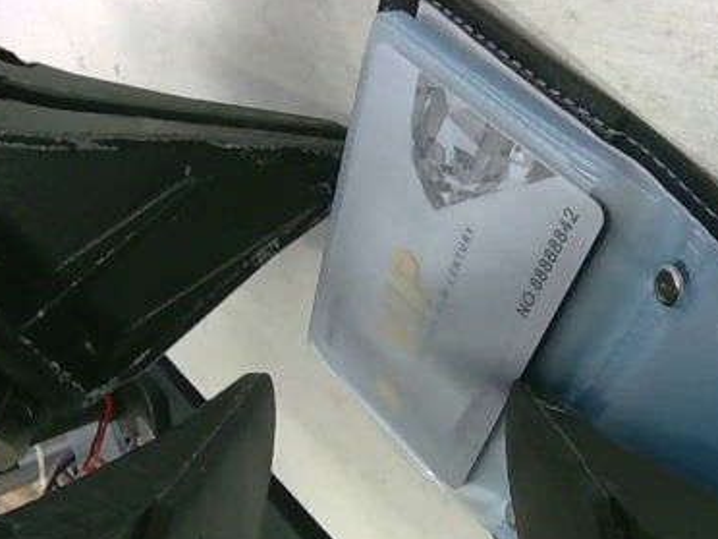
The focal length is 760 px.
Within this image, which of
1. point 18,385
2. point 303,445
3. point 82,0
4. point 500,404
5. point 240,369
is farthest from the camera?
point 82,0

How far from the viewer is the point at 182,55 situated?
10.22 inches

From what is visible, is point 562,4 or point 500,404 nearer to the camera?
point 562,4

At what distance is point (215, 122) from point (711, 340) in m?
0.12

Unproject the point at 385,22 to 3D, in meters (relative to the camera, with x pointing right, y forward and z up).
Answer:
(0.005, 0.146, 0.047)

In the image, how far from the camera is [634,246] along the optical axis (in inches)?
4.51

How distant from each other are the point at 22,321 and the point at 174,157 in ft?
0.15

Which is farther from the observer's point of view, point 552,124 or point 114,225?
point 114,225

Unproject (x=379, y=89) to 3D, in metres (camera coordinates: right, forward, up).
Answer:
(0.004, 0.149, 0.035)

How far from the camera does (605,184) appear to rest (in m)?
0.12

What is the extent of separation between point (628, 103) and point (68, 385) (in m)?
0.13

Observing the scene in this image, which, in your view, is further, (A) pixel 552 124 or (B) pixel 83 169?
(B) pixel 83 169

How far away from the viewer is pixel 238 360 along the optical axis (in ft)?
0.98

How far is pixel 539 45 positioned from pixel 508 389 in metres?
0.06

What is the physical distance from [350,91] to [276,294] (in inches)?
3.53

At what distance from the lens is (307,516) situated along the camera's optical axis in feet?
0.97

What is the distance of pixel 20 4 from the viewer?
440 mm

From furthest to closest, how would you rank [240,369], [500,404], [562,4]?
[240,369]
[500,404]
[562,4]

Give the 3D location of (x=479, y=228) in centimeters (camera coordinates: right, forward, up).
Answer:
(2.2, 13.6, 0.7)

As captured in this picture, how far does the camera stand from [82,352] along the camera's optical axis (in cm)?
17.3

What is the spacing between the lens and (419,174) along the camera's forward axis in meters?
0.14

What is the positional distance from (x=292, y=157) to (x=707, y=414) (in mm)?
98

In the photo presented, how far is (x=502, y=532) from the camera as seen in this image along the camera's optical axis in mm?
160
